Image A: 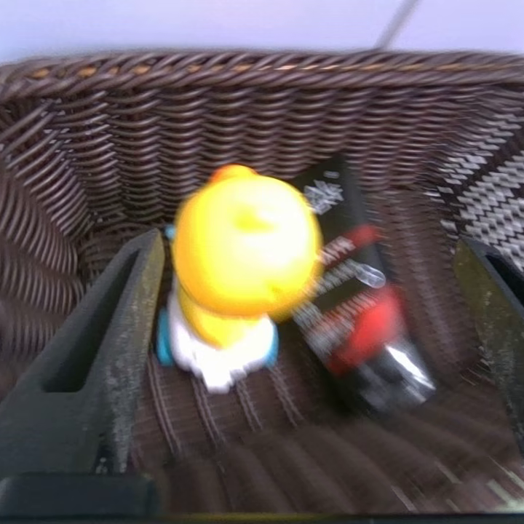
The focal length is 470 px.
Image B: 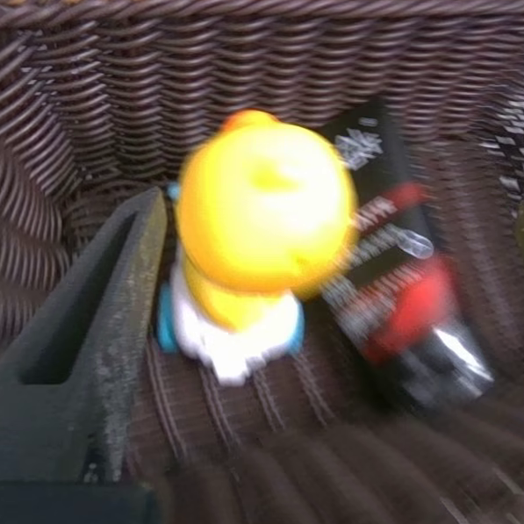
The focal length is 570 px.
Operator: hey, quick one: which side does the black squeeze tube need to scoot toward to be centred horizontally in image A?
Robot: left
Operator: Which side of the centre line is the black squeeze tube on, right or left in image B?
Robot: right
